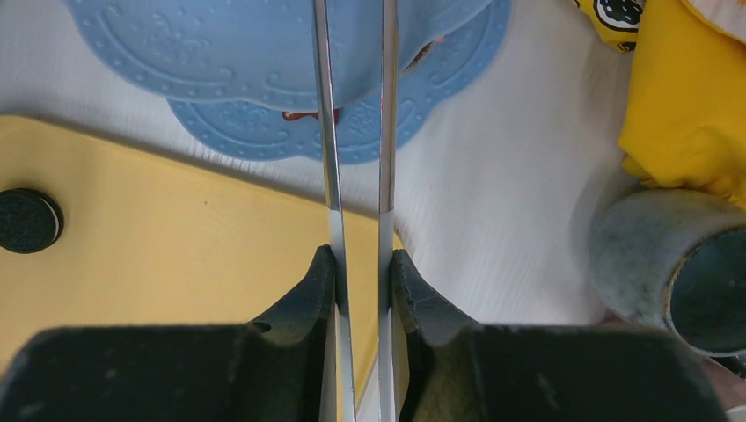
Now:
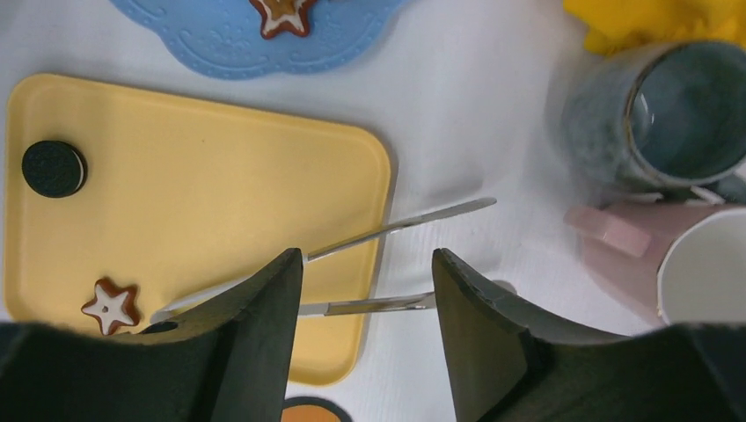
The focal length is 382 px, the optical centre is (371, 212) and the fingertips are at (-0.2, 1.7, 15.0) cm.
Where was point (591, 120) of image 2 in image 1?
[627, 269]
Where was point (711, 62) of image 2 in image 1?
out of view
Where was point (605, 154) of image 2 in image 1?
[635, 307]
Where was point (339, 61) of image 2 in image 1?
[370, 154]
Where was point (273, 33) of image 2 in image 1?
[298, 111]
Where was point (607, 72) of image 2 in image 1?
[653, 223]
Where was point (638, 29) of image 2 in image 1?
[686, 176]
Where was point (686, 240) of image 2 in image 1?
out of view
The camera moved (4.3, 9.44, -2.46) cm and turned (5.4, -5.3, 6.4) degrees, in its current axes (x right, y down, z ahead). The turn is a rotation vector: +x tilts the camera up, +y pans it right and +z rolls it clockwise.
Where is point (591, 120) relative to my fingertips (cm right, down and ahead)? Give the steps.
Match in image 1: (627, 269)
Lens distortion: small
With the camera's turn undone = (627, 269) rotated by (-5.4, 5.3, -6.4) degrees = (694, 278)
Disparity in y = 278 - 120 = 158 px
Pixels from centre = 278 - 212 = 66 px
Depth = (focal length × move down - pixels from centre × move ahead) / disparity = (382 × 9.44 - 66 × (-2.46)) / 158 = (3606.08 - (-162.36)) / 158 = 3768.44 / 158 = 23.9 cm
Right of the camera ≈ 14.0 cm
Down from the camera ≈ -5.9 cm
From the fingertips = (right, down, depth) - fingertips = (14.0, -5.9, 23.9) - (-0.2, 1.7, 15.0) = (14.2, -7.6, 8.9) cm
Between the fingers? no
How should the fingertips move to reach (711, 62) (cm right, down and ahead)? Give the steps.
Match in image 1: out of view, so can't triangulate
Depth by eye ≈ 22.2 cm
Right of the camera ≈ 20.0 cm
Down from the camera ≈ -8.8 cm
From the fingertips = (right, down, depth) - fingertips = (20.0, -8.8, 22.2) - (-0.2, 1.7, 15.0) = (20.2, -10.5, 7.2) cm
Between the fingers? no
